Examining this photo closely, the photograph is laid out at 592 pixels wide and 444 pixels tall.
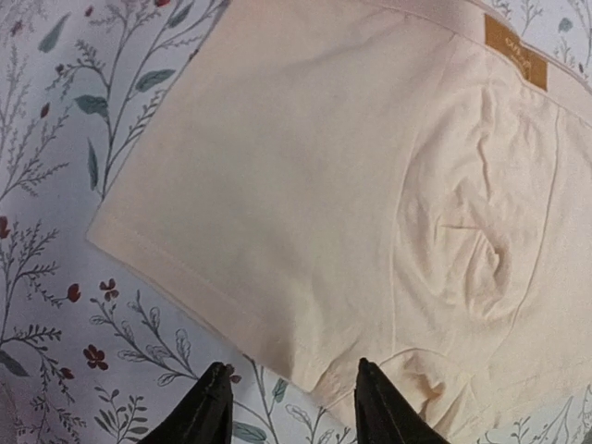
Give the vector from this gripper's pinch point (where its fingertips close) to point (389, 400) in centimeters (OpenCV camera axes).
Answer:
(2.4, -0.6, -2.6)

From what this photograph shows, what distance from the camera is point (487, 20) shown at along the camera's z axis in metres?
0.123

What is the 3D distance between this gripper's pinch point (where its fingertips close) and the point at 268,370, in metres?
0.056

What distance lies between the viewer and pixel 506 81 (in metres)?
0.138

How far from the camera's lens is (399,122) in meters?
0.141

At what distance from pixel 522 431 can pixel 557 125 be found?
0.203m

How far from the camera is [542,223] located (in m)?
0.141

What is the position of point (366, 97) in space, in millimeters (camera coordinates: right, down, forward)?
(35, -58, 141)

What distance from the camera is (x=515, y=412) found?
5.57 inches

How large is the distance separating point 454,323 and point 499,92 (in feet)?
0.417

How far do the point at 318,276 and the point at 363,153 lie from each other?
2.37 inches

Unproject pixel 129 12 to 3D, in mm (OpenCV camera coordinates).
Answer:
(-98, -122, 143)

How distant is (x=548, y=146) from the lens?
5.54 inches

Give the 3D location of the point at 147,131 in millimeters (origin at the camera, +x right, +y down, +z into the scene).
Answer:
(-73, -43, 143)

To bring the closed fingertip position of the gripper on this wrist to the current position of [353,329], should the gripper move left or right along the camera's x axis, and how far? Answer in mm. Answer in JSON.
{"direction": "right", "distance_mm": 28}

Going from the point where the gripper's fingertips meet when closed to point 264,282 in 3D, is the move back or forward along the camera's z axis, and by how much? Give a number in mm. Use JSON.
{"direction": "forward", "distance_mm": 49}

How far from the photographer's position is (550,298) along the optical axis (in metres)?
0.141

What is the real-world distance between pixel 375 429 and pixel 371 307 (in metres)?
0.074

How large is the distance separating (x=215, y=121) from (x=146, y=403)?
6.19 inches

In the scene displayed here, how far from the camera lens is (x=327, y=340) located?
142 mm

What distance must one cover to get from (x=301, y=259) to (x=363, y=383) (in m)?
0.068

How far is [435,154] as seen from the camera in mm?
141
